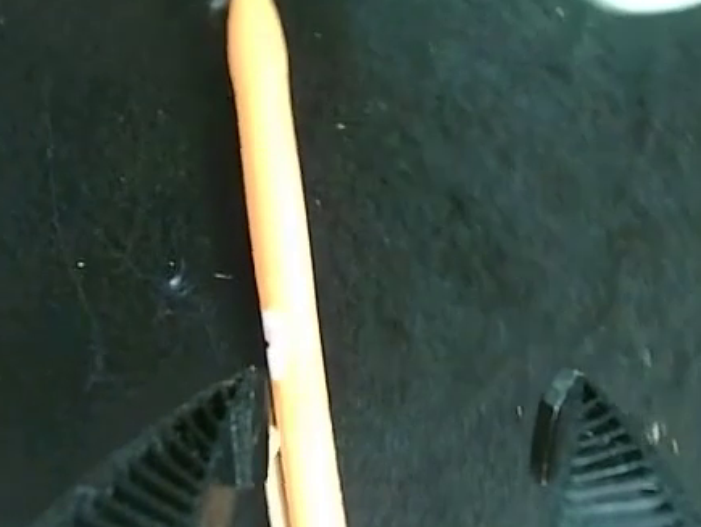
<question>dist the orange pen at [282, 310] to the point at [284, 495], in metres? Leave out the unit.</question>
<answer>0.036</answer>
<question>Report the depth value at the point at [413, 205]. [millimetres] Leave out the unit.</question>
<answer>159</answer>
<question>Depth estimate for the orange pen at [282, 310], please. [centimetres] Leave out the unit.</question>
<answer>14.1</answer>
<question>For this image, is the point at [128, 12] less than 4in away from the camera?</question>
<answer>no</answer>
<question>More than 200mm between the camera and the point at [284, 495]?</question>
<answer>no</answer>
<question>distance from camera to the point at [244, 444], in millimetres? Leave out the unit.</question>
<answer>126</answer>
